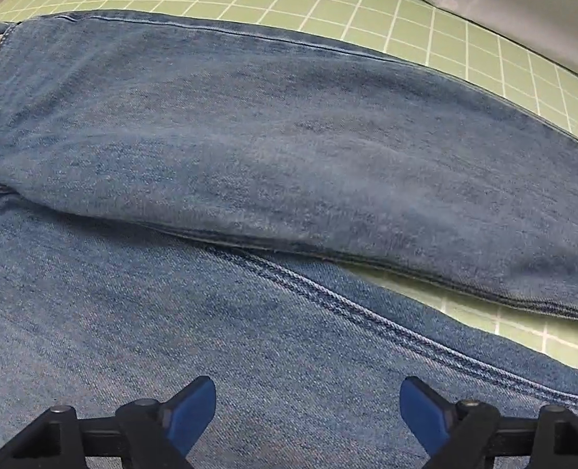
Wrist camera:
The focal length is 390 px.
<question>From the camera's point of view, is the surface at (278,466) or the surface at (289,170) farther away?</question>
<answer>That's the surface at (289,170).</answer>
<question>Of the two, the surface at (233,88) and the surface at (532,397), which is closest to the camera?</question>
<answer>The surface at (532,397) sits closer.</answer>
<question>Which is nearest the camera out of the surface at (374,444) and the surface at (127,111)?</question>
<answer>Should be the surface at (374,444).</answer>
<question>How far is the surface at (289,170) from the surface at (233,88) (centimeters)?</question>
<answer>9.9 cm or so.</answer>
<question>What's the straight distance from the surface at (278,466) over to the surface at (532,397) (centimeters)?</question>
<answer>It comes to 14.5 cm.</answer>
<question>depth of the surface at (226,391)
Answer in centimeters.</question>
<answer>The depth is 17.3 cm.</answer>
